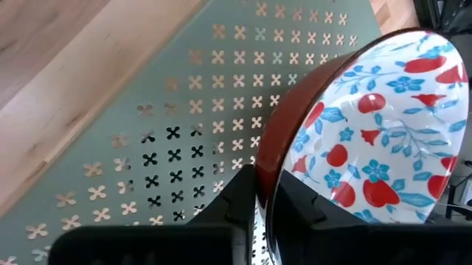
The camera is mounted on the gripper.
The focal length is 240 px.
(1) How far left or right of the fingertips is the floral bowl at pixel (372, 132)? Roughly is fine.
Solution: 66 millimeters right.
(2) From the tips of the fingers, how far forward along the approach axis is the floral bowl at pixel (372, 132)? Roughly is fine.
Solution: 34 millimeters.
